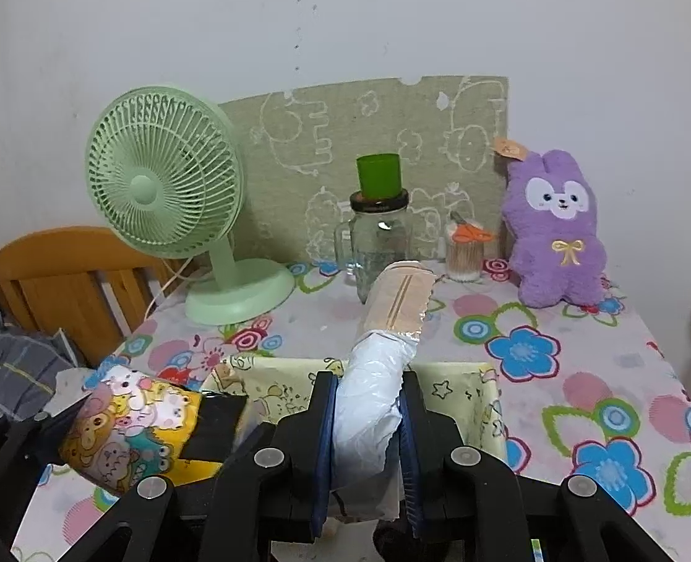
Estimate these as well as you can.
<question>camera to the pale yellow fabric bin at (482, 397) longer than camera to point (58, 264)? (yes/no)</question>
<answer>No</answer>
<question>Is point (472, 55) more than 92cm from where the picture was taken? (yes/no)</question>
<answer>No</answer>
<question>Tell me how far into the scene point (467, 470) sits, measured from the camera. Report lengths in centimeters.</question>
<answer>7.0cm</answer>
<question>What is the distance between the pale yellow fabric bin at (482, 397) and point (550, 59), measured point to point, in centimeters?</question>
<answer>47.7cm</answer>
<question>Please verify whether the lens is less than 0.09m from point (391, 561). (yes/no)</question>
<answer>No</answer>
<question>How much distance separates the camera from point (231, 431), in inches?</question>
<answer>4.5in</answer>
